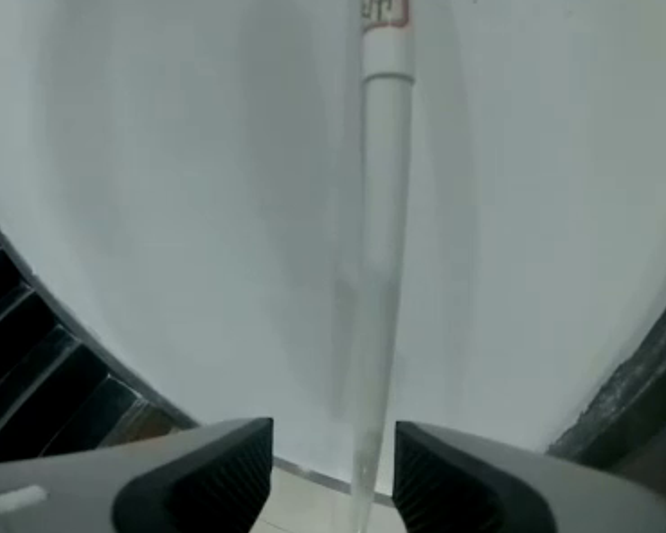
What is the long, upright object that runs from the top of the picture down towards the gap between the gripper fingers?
A slender pole or tube

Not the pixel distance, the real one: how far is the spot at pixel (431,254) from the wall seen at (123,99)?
Roughly 0.318 m

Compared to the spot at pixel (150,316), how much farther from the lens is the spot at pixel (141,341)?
Roughly 0.072 m

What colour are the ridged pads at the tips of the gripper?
Black

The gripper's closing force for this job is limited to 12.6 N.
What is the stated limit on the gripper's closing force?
12.6 N

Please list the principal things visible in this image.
Two gripper fingers, a pole, a wall, dark slatted structure, pale floor

